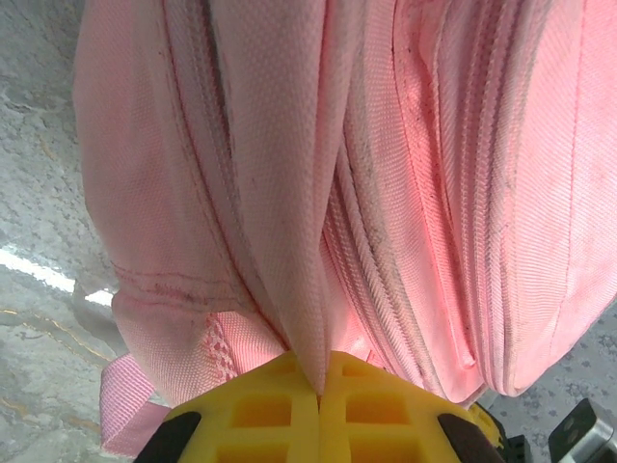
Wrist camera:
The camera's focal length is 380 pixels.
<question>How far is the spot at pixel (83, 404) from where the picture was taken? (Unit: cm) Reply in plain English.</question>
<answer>In this image, the depth of the spot at pixel (83, 404) is roughly 20 centimetres.</answer>
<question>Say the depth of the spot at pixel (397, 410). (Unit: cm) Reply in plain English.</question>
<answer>The z-distance from the camera to the spot at pixel (397, 410) is 7 centimetres.</answer>
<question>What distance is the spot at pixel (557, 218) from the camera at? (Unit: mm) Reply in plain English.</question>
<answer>Seen from the camera, the spot at pixel (557, 218) lies at a depth of 91 millimetres.</answer>
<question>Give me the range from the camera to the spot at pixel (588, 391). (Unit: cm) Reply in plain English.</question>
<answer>The spot at pixel (588, 391) sits 71 centimetres from the camera.</answer>
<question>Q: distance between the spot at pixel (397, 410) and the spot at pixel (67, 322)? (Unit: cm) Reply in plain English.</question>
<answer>distance from the spot at pixel (397, 410) to the spot at pixel (67, 322) is roughly 17 centimetres</answer>
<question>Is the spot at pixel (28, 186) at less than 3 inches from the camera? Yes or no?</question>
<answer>No.</answer>
